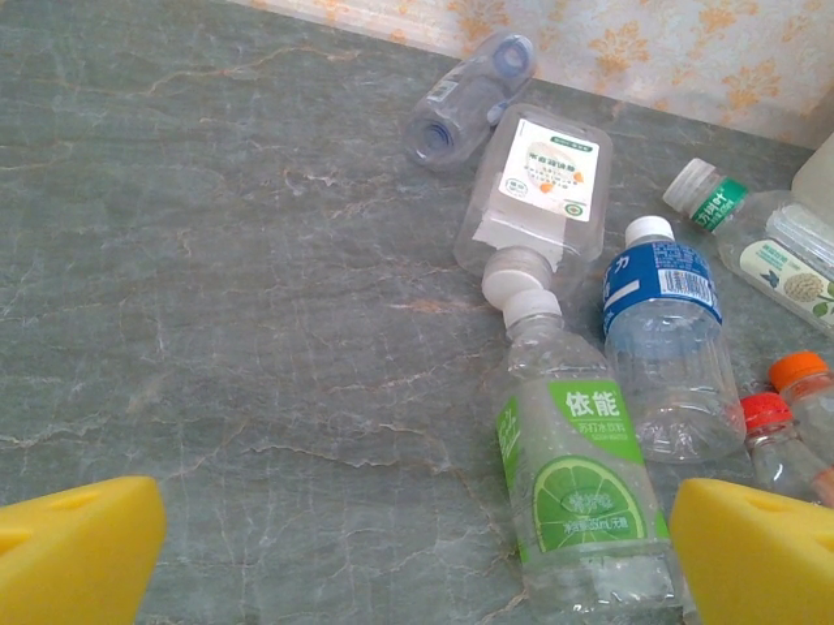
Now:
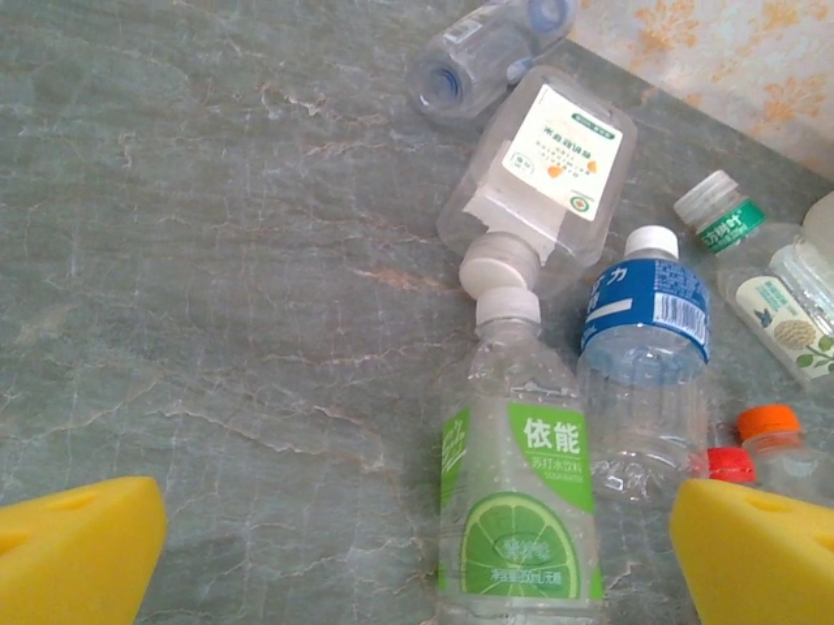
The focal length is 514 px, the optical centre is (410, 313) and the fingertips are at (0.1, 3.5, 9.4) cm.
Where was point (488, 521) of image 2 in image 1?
[551, 484]
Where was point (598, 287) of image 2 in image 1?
[607, 277]
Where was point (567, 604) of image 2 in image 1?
[637, 544]
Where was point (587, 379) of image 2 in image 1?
[615, 359]
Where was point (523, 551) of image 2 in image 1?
[587, 503]
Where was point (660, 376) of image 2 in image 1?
[678, 339]
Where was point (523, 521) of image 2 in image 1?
[582, 478]
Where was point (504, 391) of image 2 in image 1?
[542, 374]
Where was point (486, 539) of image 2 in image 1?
[553, 499]
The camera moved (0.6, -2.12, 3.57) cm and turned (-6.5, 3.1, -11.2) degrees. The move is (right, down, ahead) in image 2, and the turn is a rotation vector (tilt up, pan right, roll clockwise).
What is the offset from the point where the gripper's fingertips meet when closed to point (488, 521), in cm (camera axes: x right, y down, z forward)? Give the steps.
In image 1: (551, 484)
Lens distortion: small
Without the rotation = (551, 484) rotated by (6.5, -3.1, 11.2) degrees = (489, 440)
Disparity in y = 440 − 521 = -81 px
Pixels from centre = 440 − 313 = 127 px
Depth = (focal length × move down − pixels from centre × move ahead) ÷ disparity = (514 × (-2.12) − 127 × 3.57) ÷ (-81) = (-1089.68 − 453.39) ÷ (-81) = -1543.07 ÷ (-81) = 19.1 cm
Right of the camera = (x − centre x) × depth ÷ focal length = (488 − 410) × 19.1 ÷ 514 = 2.9 cm
Down from the camera = (y − centre y) × depth ÷ focal length = (521 − 313) × 19.1 ÷ 514 = 7.7 cm
From the fingertips = (right, down, depth) − fingertips = (2.9, 7.7, 19.1) − (0.1, 3.5, 9.4) = (2.8, 4.2, 9.7) cm
Between the fingers? no
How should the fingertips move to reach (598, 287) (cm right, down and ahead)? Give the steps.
In image 1: (607, 277)
Lens distortion: small
Without the rotation = (607, 277) rotated by (6.5, -3.1, 11.2) degrees = (587, 256)
Disparity in y = 256 − 287 = -31 px
Pixels from centre = 256 − 313 = -57 px
Depth = (focal length × move down − pixels from centre × move ahead) ÷ disparity = (514 × (-2.12) − (-57) × 3.57) ÷ (-31) = (-1089.68 − (-203.49)) ÷ (-31) = -886.19 ÷ (-31) = 28.6 cm
Right of the camera = (x − centre x) × depth ÷ focal length = (598 − 410) × 28.6 ÷ 514 = 10.5 cm
Down from the camera = (y − centre y) × depth ÷ focal length = (287 − 313) × 28.6 ÷ 514 = -1.4 cm
From the fingertips = (right, down, depth) − fingertips = (10.5, -1.4, 28.6) − (0.1, 3.5, 9.4) = (10.4, -4.9, 19.2) cm
Between the fingers? no
